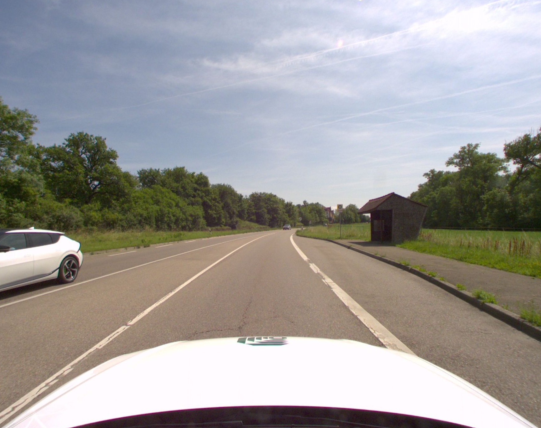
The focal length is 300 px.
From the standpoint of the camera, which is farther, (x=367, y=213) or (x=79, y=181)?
(x=79, y=181)

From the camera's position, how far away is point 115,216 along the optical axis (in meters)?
31.5

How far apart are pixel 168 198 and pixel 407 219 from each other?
3531 cm

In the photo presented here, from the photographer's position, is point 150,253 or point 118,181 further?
point 118,181

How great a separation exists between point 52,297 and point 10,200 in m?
23.3

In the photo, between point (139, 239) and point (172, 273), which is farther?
point (139, 239)

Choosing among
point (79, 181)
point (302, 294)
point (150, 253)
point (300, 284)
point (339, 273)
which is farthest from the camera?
point (79, 181)

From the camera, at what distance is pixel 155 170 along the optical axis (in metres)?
51.1

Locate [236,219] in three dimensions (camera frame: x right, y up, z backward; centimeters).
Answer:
(-801, -137, -7069)

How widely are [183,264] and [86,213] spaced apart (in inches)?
854

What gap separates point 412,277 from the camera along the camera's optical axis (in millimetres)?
8376

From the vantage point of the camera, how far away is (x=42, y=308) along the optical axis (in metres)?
5.59

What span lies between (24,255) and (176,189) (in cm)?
4499

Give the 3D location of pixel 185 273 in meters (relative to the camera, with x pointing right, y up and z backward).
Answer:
(-2.76, -1.91, -9.70)

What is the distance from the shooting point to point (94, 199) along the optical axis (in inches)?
1487

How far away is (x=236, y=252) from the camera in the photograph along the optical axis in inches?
671

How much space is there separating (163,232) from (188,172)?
25335 mm

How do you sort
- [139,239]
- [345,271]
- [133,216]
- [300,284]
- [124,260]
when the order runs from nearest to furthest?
1. [300,284]
2. [345,271]
3. [124,260]
4. [139,239]
5. [133,216]

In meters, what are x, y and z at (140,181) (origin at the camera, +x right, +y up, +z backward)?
(-22.29, 5.54, -50.95)

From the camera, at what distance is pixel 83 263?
874 centimetres

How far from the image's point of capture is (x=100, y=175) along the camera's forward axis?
3260 cm

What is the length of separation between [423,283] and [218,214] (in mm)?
57508

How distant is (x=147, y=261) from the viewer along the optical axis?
43.6 feet
